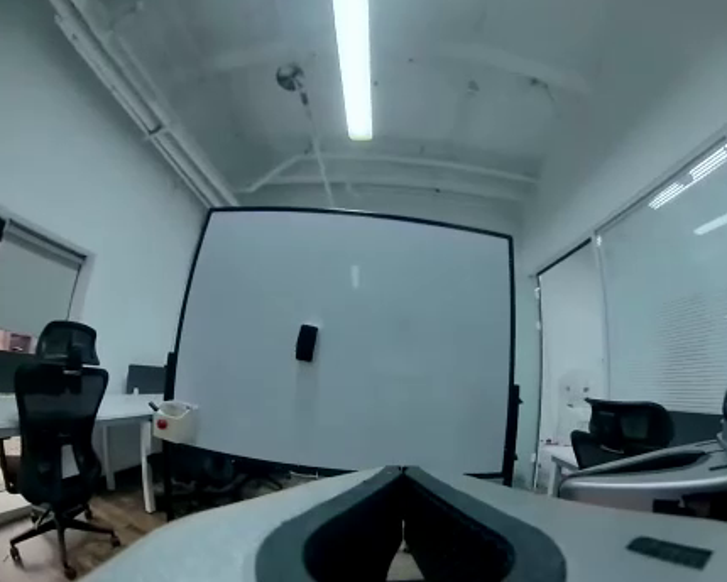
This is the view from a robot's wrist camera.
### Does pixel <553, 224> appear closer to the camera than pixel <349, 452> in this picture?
Nope

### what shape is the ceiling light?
It's a long, narrow straight strip.

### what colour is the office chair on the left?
black

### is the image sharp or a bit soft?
It's a bit soft, with fine detail smeared.

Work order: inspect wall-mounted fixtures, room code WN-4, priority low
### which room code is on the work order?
WN-4

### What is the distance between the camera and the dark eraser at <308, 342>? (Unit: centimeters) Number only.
76.4

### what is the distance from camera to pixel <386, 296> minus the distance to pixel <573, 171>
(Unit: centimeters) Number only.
-106.2

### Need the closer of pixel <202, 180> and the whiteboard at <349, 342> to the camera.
whiteboard at <349, 342>

